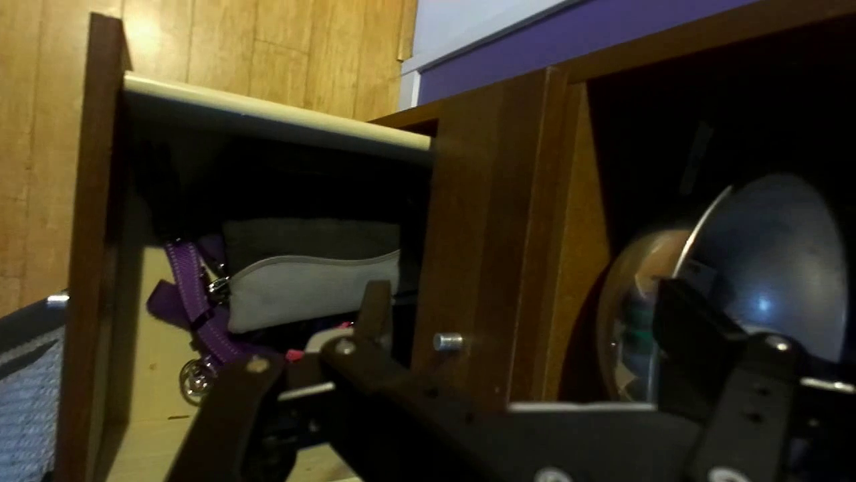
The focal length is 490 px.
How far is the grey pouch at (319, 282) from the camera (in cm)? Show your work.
True span ≈ 15.8 cm
Endpoints: (229, 300), (398, 267)
Apparent span = √((398 − 229)² + (300 − 267)²) = 172 px
Depth = focal length × true span / apparent span = 490 × 15.8 / 172 = 45.0 cm
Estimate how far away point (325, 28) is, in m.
1.277
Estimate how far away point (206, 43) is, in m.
1.149
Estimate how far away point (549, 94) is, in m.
0.279
